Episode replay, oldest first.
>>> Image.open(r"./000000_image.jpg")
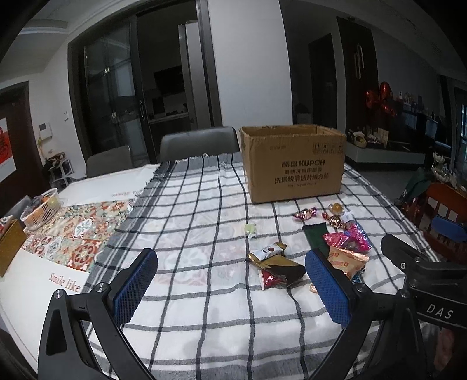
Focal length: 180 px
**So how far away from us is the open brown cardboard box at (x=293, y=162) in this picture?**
Around 36 cm.

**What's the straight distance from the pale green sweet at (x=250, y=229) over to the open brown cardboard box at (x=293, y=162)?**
Around 17 cm.

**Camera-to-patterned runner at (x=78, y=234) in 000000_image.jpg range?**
Around 38 cm.

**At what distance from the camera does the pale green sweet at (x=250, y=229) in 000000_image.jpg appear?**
Around 33 cm.

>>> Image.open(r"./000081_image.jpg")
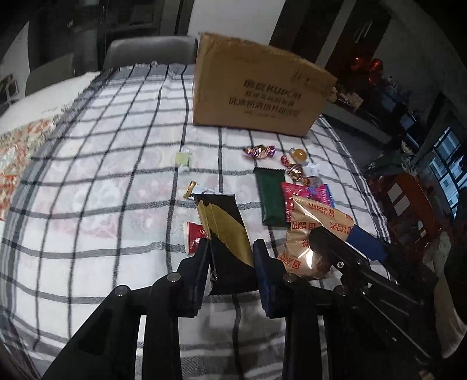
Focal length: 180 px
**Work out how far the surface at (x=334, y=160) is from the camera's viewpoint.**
Around 34 cm.

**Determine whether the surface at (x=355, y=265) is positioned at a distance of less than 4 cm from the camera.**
No.

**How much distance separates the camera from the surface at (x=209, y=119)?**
Around 28 cm.

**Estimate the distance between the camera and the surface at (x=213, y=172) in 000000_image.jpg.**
Around 60 cm.

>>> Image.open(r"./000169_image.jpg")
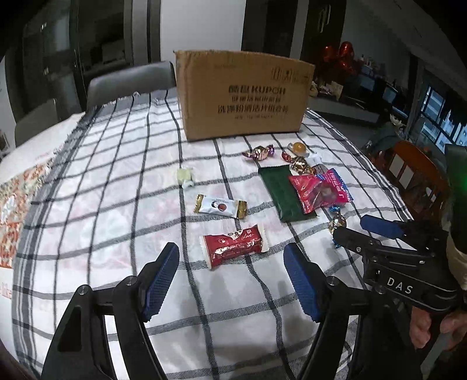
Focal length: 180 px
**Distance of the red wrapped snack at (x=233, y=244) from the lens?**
Around 16 cm.

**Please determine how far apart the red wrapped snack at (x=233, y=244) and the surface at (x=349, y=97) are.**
Around 337 cm.

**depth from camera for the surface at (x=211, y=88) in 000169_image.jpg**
Around 23 cm.

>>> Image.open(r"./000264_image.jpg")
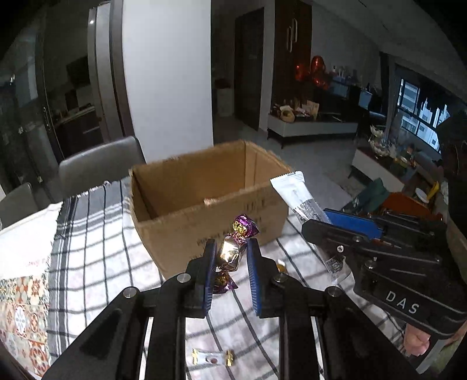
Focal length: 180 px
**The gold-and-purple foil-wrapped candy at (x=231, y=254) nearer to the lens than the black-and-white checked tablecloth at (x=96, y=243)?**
Yes.

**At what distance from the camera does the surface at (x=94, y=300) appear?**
Around 23 cm.

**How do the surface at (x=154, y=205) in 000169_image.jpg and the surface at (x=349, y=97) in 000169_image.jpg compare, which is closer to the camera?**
The surface at (x=154, y=205) in 000169_image.jpg.

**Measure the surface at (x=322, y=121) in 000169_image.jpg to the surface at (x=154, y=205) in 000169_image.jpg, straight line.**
Around 47 cm.

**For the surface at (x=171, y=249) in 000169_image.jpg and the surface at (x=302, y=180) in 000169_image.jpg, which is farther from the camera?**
The surface at (x=302, y=180) in 000169_image.jpg.

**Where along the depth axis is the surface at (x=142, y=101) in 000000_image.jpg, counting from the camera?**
Around 133 cm.

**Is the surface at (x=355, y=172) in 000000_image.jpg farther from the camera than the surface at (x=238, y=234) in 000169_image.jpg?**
Yes.

